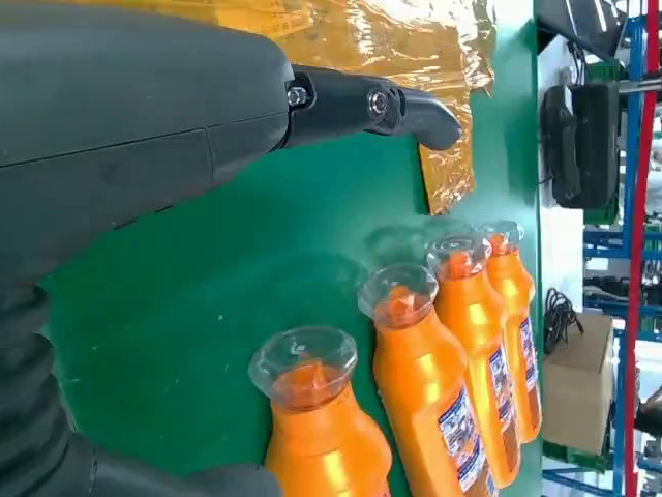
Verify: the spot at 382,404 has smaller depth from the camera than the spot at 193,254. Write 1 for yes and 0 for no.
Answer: 0
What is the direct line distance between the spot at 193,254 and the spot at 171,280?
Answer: They're about 18 mm apart.
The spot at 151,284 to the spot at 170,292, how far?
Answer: My estimate is 11 mm.
